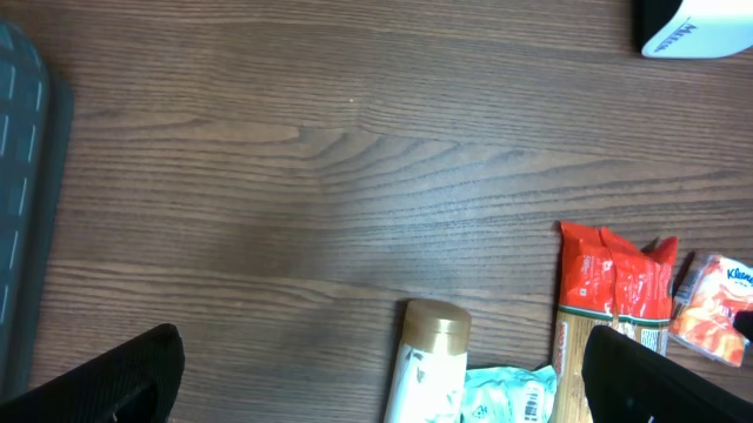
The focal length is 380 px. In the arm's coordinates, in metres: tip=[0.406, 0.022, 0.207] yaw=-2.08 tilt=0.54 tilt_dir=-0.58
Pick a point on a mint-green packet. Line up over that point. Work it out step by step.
Mint-green packet: at (508, 393)
Spot straight below the gripper: (364, 276)
Error right in the image ≈ 0.107 m
Error up in the image ≈ -0.083 m
Image right, in the arm's axes = (cos(yaw), sin(yaw)) = (cos(-2.08), sin(-2.08)) = (-0.487, -0.873)
Image up, in the arm's axes = (-sin(yaw), cos(yaw)) = (0.873, -0.487)
Move = error right · image right + error up · image up = 0.107 · (-0.487, -0.873) + (-0.083) · (0.873, -0.487) = (-0.125, -0.053) m
New position = tip + move = (0.406, 0.022) + (-0.125, -0.053) = (0.281, -0.031) m
Distance to move = √((-0.125)² + (-0.053)²) = 0.136 m
Lined up before moving (within 0.02 m)? 0.136 ≥ 0.02, so no
